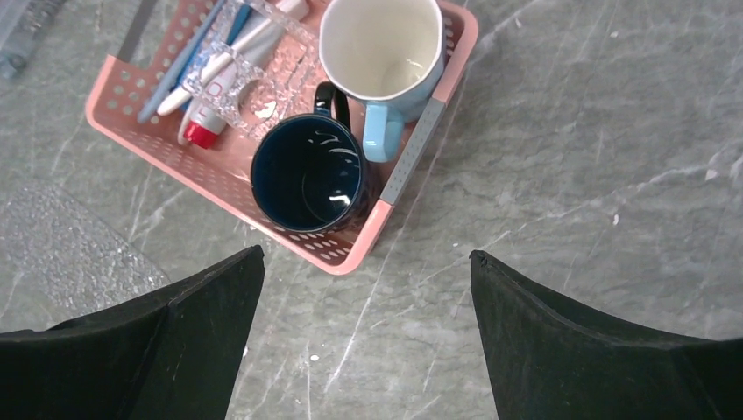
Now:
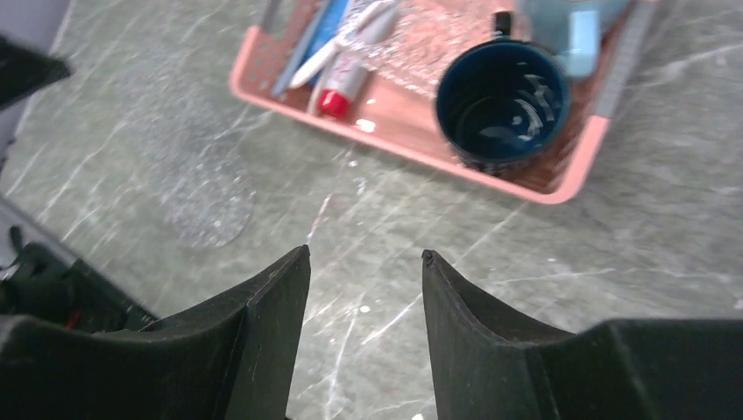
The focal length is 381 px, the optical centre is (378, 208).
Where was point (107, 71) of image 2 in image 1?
out of view
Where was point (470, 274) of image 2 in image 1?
[393, 285]
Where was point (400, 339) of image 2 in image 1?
[357, 372]
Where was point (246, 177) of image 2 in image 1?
[161, 278]
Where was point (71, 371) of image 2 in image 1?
on the gripper
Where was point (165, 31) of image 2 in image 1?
[32, 168]
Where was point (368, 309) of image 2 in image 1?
[317, 357]
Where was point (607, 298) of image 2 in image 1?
[514, 259]
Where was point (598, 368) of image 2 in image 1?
on the gripper
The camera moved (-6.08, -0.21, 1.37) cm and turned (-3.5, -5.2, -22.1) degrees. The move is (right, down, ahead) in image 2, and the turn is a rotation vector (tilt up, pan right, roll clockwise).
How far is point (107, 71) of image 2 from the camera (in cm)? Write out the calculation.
Same point in image 1: out of view, so can't triangulate
Estimated depth ≈ 51.0 cm
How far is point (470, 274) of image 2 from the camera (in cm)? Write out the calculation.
Same point in image 1: (393, 285)
Lens distortion: small
Without the rotation = (393, 285) rotated by (3.5, 5.2, 22.1) degrees = (401, 268)
Shift in x = 401 − 470 = -69 px
Pixels from centre = 401 − 378 = 23 px
Depth = (focal length × move right − pixels from centre × move ahead) / shift = (381 × (-6.08) − 23 × 1.37) / (-69) = (-2316.48 − 31.51) / (-69) = -2347.99 / (-69) = 34.0 cm
